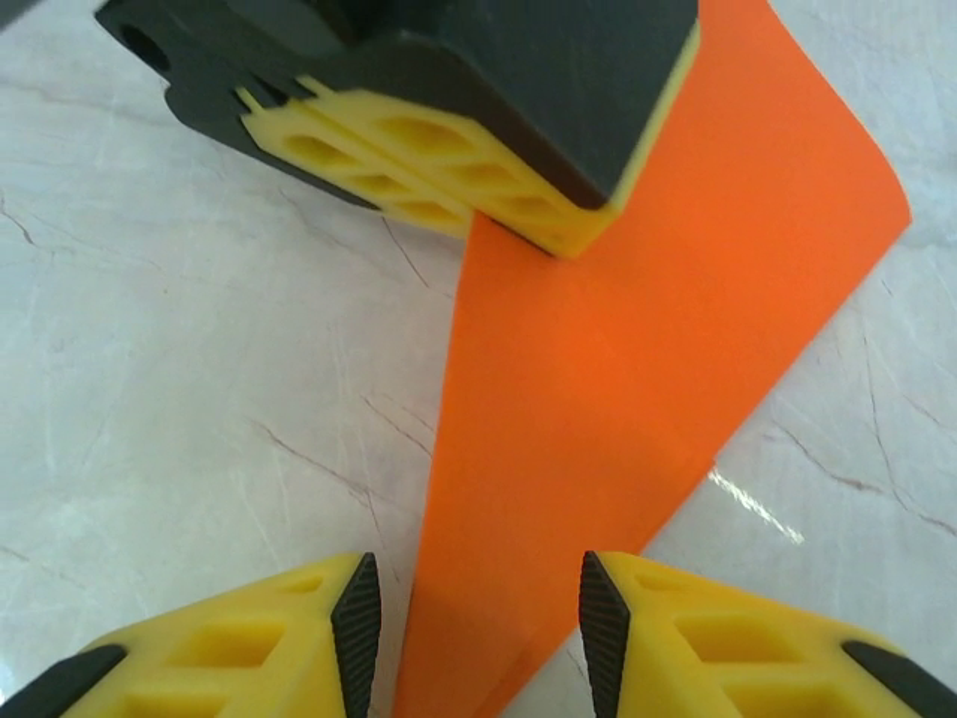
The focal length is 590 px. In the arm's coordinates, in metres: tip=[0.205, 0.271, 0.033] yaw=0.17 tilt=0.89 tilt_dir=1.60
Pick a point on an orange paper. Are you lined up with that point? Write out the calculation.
Orange paper: pixel (606, 370)
Spot straight below the gripper: (462, 590)
Error right in the image ≈ 0.031 m
Error up in the image ≈ 0.045 m
Image right, in the arm's axes = (cos(yaw), sin(yaw)) = (cos(0.17), sin(0.17)) = (0.986, 0.169)
Image up, in the arm's axes = (-sin(yaw), cos(yaw)) = (-0.169, 0.986)
Move = error right × image right + error up × image up = 0.031 × (0.986, 0.169) + 0.045 × (-0.169, 0.986) = (0.023, 0.050) m
New position = tip + move = (0.205, 0.271) + (0.023, 0.050) = (0.228, 0.321) m
Distance to move = √(0.023² + 0.050²) = 0.055 m
Lined up (within 0.02 m)? 0.055 ≥ 0.02, so no
